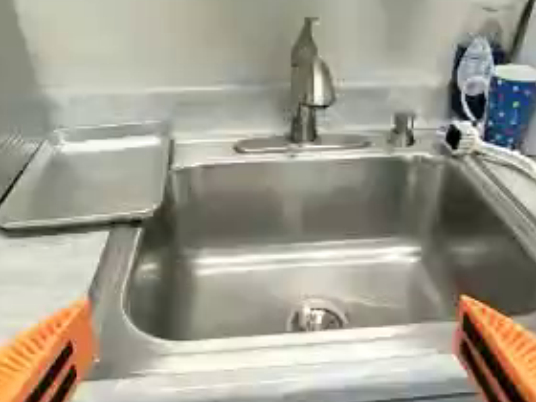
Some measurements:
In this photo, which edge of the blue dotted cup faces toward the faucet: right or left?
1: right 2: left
2
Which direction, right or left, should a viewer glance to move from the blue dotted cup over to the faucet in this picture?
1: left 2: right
1
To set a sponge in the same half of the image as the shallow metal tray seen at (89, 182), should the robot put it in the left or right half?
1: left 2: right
1
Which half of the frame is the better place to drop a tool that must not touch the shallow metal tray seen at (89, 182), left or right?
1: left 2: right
2
